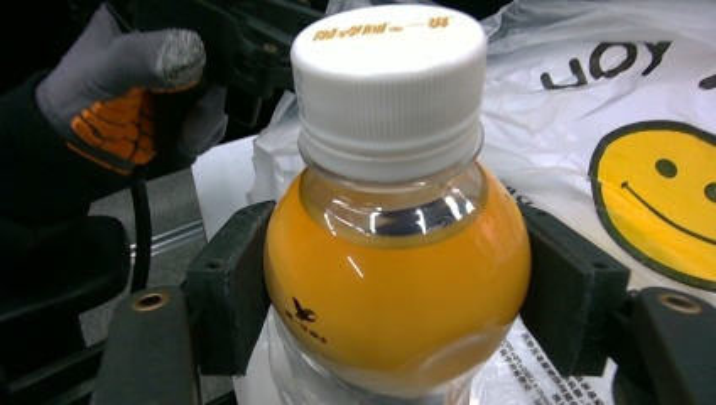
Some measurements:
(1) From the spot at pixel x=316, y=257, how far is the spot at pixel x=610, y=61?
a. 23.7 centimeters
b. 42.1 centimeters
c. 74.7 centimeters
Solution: a. 23.7 centimeters
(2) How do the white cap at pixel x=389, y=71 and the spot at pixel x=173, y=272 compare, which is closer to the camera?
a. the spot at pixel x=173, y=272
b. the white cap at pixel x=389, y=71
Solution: b. the white cap at pixel x=389, y=71
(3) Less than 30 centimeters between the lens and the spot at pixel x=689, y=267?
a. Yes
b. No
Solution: a. Yes
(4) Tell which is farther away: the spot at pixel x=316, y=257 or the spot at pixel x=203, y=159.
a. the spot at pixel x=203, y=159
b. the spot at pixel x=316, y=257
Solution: a. the spot at pixel x=203, y=159
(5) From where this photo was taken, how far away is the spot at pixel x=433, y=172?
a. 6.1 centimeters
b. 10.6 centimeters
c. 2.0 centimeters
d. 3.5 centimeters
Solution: a. 6.1 centimeters
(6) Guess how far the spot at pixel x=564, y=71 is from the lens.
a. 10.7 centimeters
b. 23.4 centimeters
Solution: b. 23.4 centimeters
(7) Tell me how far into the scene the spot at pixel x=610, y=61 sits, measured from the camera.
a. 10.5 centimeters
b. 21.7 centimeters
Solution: b. 21.7 centimeters
